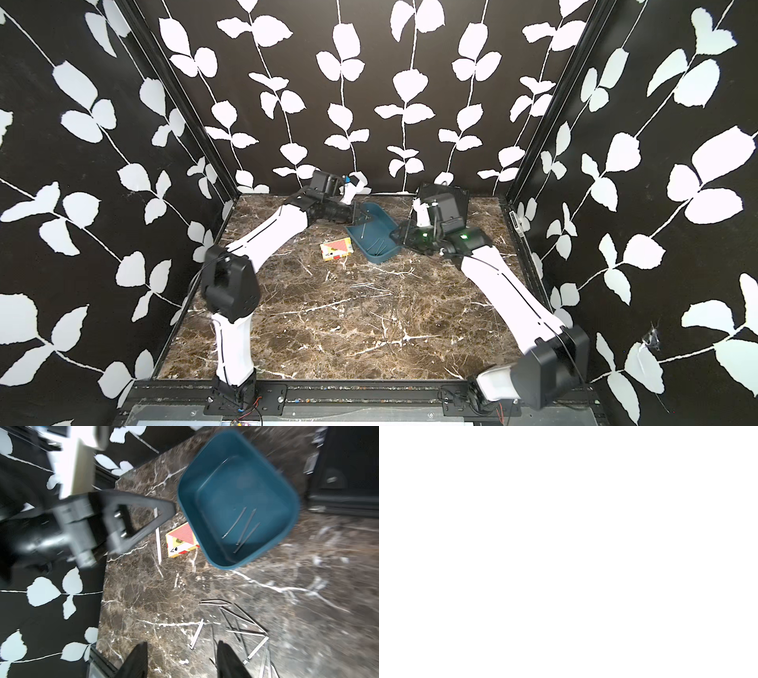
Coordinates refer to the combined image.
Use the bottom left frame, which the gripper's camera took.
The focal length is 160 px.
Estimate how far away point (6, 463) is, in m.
0.160
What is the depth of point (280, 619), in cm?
27.3
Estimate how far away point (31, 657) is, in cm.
57.3
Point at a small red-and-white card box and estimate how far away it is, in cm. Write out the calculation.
Position in the image: (182, 544)
Endpoints: (173, 529), (185, 553)
Apparent span = √((185 − 173)² + (553 − 529)²) = 27 px
Actual span ≈ 7.1 cm
Depth = focal length × actual span ÷ apparent span = 160 × 7.1 ÷ 27 = 42.1 cm
